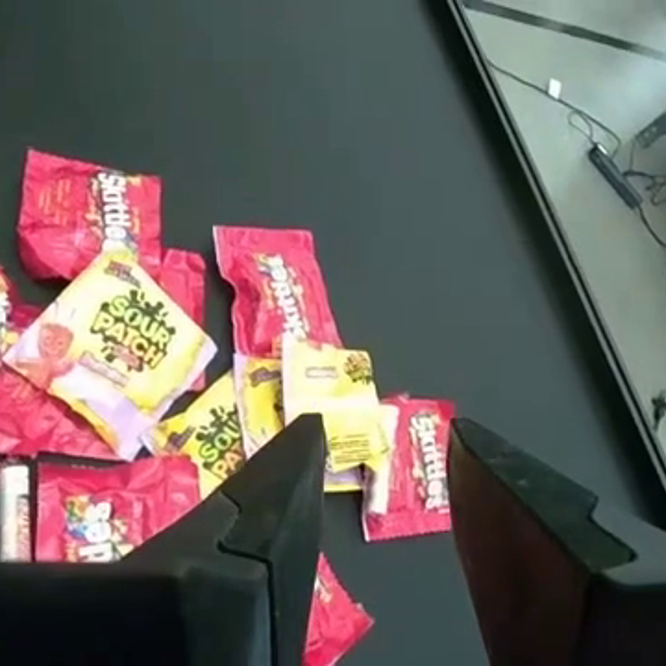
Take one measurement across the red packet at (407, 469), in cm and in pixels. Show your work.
Physical size ~ 8.3 cm
Edge pixels: (406, 534), (410, 398)
Size in pixels = sqrt((410 - 406)**2 + (534 - 398)**2) = 136 px
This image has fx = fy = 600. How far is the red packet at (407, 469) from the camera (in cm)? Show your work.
Depth = focal length * physical size / size in pixels = 600 * 8.3 / 136 = 36.6 cm
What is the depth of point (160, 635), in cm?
3.5
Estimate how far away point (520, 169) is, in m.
0.53
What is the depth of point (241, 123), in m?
0.41
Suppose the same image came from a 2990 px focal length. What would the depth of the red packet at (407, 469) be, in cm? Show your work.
Depth = focal length * physical size / size in pixels = 2990 * 8.3 / 136 = 182.5 cm
